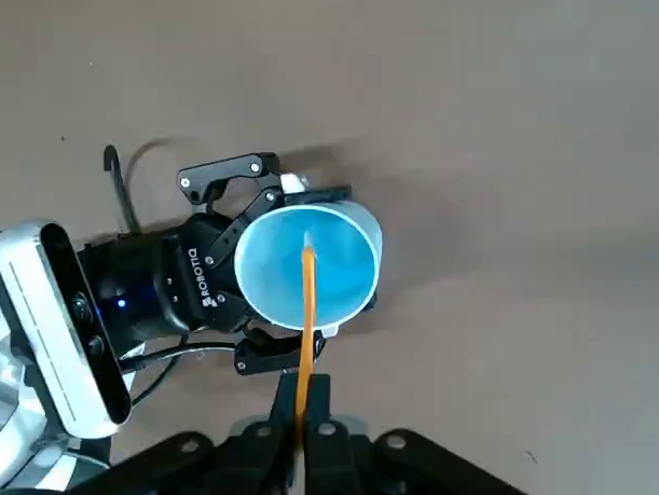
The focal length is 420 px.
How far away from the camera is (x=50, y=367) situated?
0.694ft

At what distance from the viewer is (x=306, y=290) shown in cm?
17.4

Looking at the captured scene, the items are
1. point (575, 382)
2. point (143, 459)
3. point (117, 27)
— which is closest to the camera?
point (143, 459)

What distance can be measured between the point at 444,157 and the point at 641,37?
12.1 centimetres

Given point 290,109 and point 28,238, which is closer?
point 28,238

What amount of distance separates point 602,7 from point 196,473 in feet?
0.967

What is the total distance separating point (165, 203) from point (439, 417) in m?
0.275

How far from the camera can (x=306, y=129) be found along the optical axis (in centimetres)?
29.6

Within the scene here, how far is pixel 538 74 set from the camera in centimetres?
24.7

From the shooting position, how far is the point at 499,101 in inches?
10.09

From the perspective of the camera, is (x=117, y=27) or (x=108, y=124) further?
(x=108, y=124)

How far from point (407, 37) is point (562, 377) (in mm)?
249

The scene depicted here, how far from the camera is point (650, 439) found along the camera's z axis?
0.897ft

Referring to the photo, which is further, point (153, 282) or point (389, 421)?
point (389, 421)

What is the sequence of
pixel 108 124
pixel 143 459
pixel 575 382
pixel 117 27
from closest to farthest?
1. pixel 143 459
2. pixel 575 382
3. pixel 117 27
4. pixel 108 124

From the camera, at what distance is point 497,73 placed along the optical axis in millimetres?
253

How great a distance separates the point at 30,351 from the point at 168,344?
0.463 feet

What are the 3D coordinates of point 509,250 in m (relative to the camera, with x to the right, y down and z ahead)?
(0.119, 0.002, 0.274)

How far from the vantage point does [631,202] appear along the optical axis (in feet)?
0.811

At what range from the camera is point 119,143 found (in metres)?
0.343

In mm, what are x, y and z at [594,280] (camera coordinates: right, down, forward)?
(168, 21, 262)

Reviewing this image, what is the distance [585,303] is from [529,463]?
12.7cm

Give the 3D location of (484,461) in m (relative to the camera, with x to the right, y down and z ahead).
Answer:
(0.116, 0.160, 0.310)
